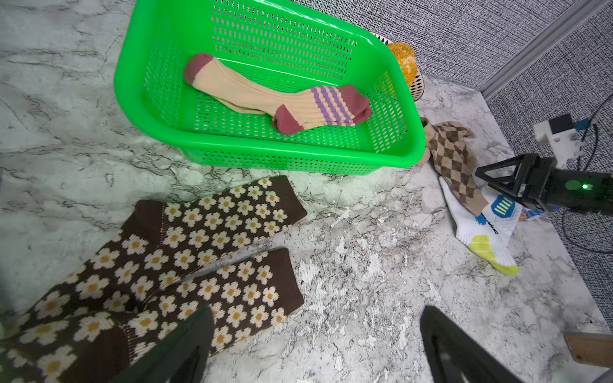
Is the gripper's aim off the cream brown-banded sock near 311,108 by no more than 0.9 inches? True or false? -> False
Given the gripper's current pointing direction, how far ahead of the fingertips is the cream brown-banded sock near 311,108 (inches)? Roughly is fine. -> About 13 inches
